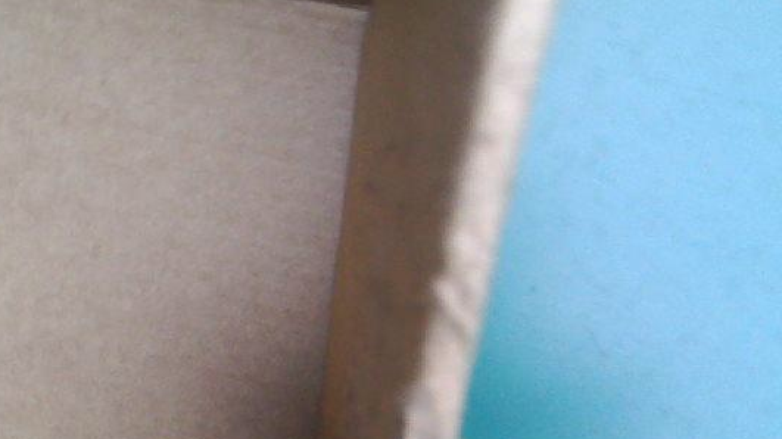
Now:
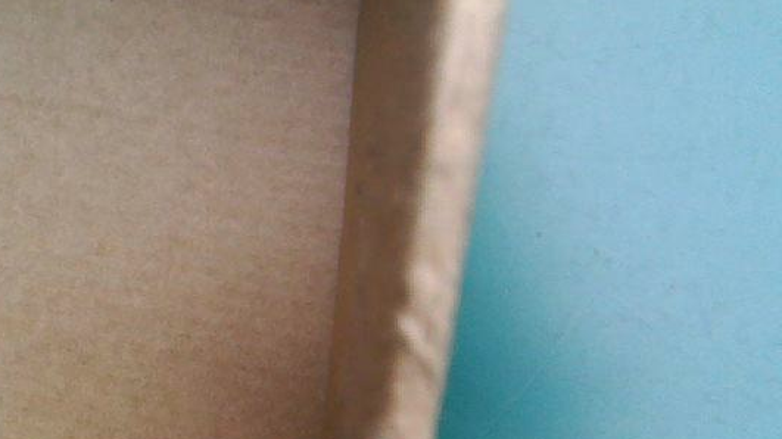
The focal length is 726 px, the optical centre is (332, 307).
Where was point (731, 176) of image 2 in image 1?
[754, 293]
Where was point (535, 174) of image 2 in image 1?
[523, 202]
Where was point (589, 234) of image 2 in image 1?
[559, 302]
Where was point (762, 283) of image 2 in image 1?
[736, 435]
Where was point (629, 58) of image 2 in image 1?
[693, 99]
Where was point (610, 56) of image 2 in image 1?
[671, 87]
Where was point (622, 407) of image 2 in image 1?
out of view
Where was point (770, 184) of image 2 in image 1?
out of view
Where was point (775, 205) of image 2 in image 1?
out of view
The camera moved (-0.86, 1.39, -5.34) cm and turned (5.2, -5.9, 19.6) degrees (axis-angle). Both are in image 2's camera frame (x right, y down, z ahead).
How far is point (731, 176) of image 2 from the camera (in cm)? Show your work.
Same point in image 1: (754, 293)
Lens distortion: small
With the camera's turn undone = (754, 293) rotated by (-5.2, 5.9, -19.6) degrees = (836, 196)
Shift in x = 836 - 731 = 105 px
Pixels from centre = 836 - 332 = 504 px
Depth = (focal length * move right - pixels from centre * move ahead) / shift = (726 * (-0.86) - 504 * (-5.34)) / 105 = (-624.36 - (-2691.36)) / 105 = 2067 / 105 = 19.7 cm
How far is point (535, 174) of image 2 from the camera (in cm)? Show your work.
Same point in image 1: (523, 202)
Lens distortion: small
With the camera's turn undone = (523, 202) rotated by (-5.2, 5.9, -19.6) degrees = (564, 194)
Shift in x = 564 - 535 = 29 px
Pixels from centre = 564 - 332 = 232 px
Depth = (focal length * move right - pixels from centre * move ahead) / shift = (726 * (-0.86) - 232 * (-5.34)) / 29 = (-624.36 - (-1238.88)) / 29 = 614.52 / 29 = 21.2 cm
